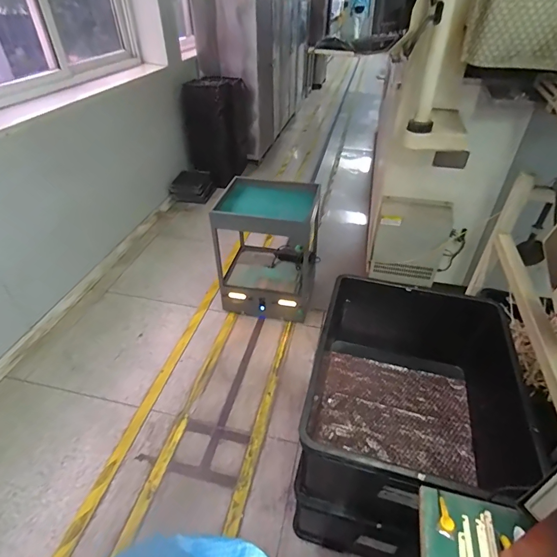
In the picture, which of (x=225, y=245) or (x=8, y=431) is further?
(x=225, y=245)

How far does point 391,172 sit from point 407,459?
3.750 feet

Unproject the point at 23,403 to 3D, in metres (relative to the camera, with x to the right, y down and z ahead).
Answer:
(-1.029, 0.506, 1.467)

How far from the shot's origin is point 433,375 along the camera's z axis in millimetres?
1214

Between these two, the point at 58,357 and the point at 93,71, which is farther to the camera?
the point at 93,71

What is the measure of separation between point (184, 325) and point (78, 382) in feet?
1.65

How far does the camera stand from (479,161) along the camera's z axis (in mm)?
1462

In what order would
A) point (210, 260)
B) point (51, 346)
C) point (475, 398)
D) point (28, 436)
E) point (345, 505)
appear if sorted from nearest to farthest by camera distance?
point (345, 505)
point (475, 398)
point (28, 436)
point (51, 346)
point (210, 260)

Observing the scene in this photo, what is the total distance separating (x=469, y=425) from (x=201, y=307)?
130.3cm

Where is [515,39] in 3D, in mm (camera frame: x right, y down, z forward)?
(625, -630, 956)

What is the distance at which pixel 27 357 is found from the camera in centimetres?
162.6

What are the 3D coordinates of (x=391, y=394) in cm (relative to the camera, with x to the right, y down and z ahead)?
(36.3, 37.2, 116.6)

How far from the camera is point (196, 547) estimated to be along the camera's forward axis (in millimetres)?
298

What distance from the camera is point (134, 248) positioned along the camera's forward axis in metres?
2.33

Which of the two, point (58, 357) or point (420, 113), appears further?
point (58, 357)

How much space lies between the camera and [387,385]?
1188 mm

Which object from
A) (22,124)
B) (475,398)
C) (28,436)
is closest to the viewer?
(475,398)

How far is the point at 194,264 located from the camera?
6.966 feet

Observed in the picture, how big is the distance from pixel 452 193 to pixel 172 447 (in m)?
1.53

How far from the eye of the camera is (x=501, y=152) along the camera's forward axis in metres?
1.42

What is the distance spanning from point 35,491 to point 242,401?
2.465 feet

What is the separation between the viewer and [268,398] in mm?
1466

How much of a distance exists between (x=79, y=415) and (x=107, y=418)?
118mm
